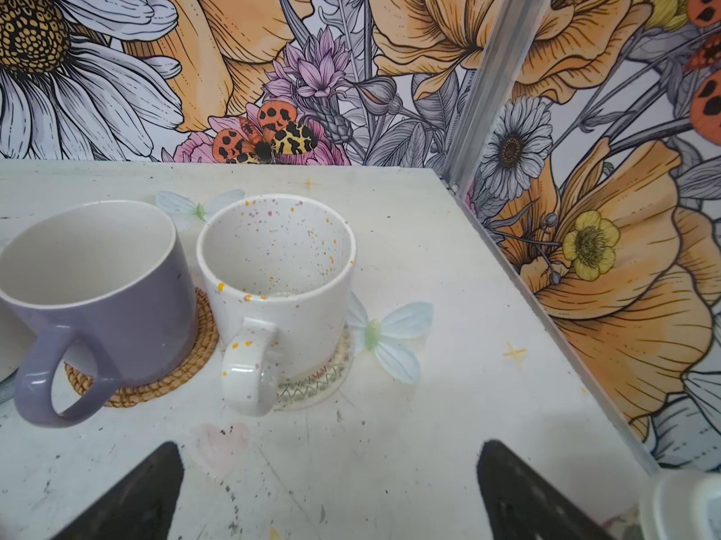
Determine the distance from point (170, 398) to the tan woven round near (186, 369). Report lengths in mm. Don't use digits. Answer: twenty millimetres
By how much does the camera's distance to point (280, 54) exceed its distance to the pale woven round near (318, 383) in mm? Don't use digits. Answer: one hundred sixty-four millimetres
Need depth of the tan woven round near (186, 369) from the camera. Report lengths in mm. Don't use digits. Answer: two hundred five millimetres
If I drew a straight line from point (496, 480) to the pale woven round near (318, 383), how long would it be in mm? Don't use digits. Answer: one hundred forty-eight millimetres
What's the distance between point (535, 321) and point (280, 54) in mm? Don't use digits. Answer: four hundred four millimetres
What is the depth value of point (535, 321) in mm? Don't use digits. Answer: two hundred ninety-eight millimetres
